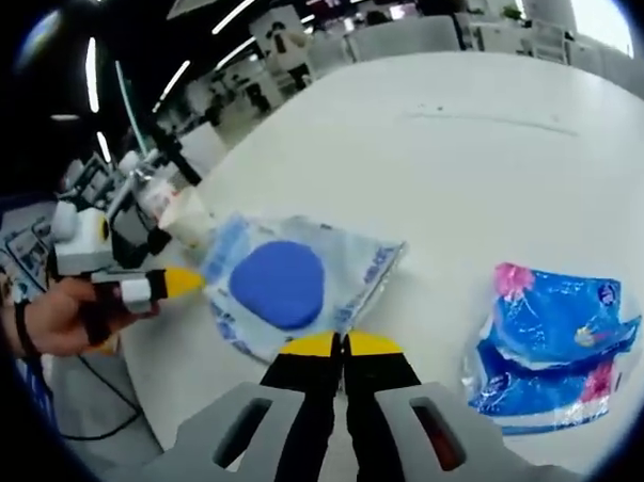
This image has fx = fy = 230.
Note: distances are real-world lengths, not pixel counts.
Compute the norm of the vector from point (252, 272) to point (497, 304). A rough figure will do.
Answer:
roughly 19 cm
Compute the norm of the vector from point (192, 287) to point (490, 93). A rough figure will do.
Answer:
roughly 53 cm
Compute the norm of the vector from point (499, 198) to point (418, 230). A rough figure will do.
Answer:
roughly 8 cm
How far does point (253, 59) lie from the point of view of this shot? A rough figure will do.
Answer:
roughly 324 cm
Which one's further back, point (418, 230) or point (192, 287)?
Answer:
point (192, 287)
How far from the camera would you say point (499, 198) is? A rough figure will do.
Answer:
roughly 15 cm
